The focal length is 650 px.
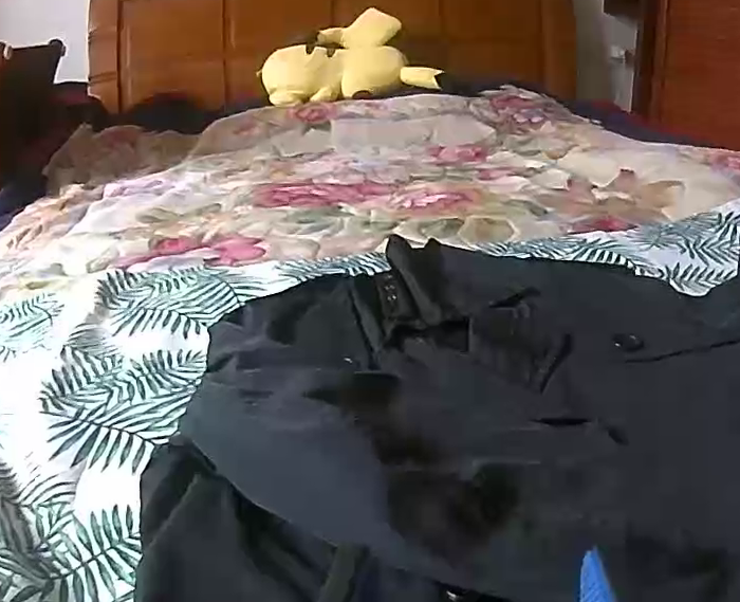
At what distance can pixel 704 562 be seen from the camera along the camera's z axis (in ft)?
0.866

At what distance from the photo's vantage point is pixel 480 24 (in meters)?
1.875

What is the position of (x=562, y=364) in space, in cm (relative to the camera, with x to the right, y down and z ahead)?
(14.5, 4.7, 47.2)

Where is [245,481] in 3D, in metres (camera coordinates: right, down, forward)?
(-0.070, 0.096, 0.343)

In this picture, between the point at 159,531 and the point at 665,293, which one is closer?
the point at 159,531

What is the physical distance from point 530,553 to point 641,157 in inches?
36.23

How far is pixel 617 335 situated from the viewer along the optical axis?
0.501 m

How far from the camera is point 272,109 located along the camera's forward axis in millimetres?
1619

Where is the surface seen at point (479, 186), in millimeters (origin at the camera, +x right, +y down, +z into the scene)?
(175, -190, 1047)

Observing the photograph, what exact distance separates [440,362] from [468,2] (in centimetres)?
170.6

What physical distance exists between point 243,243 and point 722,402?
597 mm

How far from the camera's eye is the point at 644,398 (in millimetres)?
419

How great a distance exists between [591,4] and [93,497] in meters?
2.175

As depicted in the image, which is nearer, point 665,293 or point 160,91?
point 665,293

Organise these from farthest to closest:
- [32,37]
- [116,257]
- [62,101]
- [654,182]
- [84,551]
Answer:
[32,37], [62,101], [654,182], [116,257], [84,551]

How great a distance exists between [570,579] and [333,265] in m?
0.499

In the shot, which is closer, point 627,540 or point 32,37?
point 627,540

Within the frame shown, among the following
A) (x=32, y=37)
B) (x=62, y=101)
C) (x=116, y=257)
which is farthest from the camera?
(x=32, y=37)

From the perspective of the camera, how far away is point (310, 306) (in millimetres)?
561

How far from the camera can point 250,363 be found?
0.447 meters

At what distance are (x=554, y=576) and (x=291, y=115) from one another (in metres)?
1.487

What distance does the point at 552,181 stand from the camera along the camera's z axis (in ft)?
3.398

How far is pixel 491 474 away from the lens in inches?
13.80
